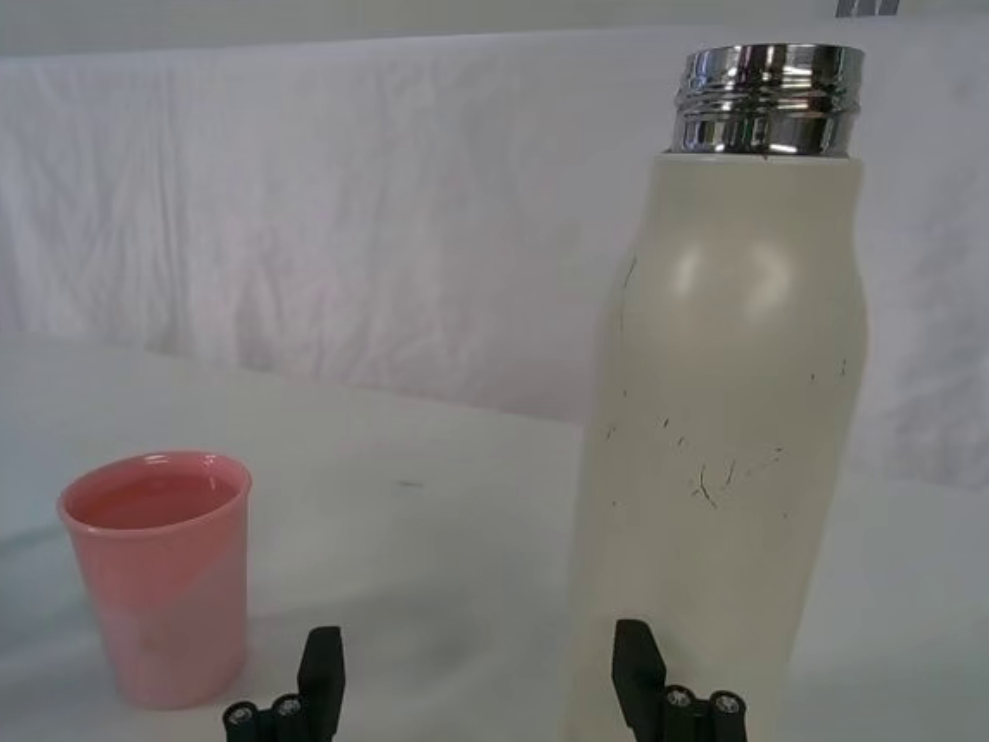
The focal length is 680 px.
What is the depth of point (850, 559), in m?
0.379
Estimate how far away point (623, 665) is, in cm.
15.9
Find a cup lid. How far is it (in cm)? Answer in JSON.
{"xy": [163, 572], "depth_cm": 23.6}
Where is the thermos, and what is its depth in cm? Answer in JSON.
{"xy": [727, 423], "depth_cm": 15.2}
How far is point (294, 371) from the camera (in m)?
0.744
